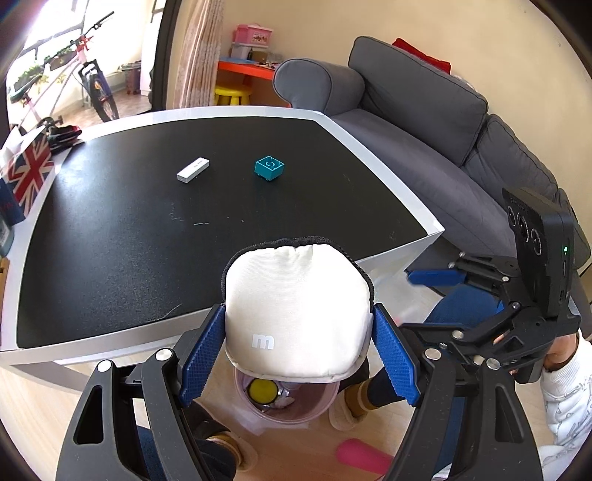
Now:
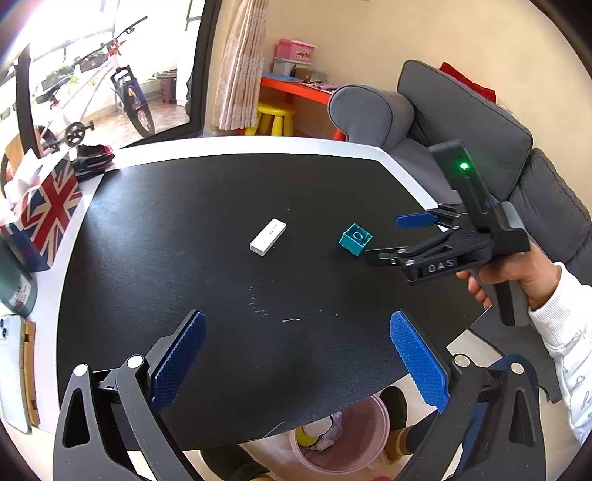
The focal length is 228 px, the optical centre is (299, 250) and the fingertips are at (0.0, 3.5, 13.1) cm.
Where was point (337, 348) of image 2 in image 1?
[238, 243]
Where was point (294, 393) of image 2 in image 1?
[194, 280]
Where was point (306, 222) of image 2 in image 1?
[230, 160]
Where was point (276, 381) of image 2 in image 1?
[179, 269]
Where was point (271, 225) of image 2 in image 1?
[196, 161]
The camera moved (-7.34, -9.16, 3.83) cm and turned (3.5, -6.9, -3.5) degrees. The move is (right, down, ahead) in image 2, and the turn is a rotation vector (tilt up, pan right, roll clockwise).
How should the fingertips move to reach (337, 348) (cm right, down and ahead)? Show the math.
Match in image 1: (238, 243)
Lens distortion: too large to triangulate
Depth by eye ≈ 21.2 cm
Right of the camera ≈ 3.9 cm
Down from the camera ≈ 9.8 cm
Offset = (right, down, depth) - fingertips = (3.9, 9.8, 21.2) - (0.0, 3.5, 13.1) = (3.9, 6.3, 8.1) cm
Would closing now pinch that exact spot? no
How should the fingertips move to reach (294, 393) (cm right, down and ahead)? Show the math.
Match in image 1: (194, 280)
Lens distortion: too large to triangulate
Depth by eye ≈ 17.5 cm
Right of the camera ≈ -0.4 cm
Down from the camera ≈ 12.7 cm
Offset = (right, down, depth) - fingertips = (-0.4, 12.7, 17.5) - (0.0, 3.5, 13.1) = (-0.4, 9.2, 4.4) cm
Would closing now pinch that exact spot? no
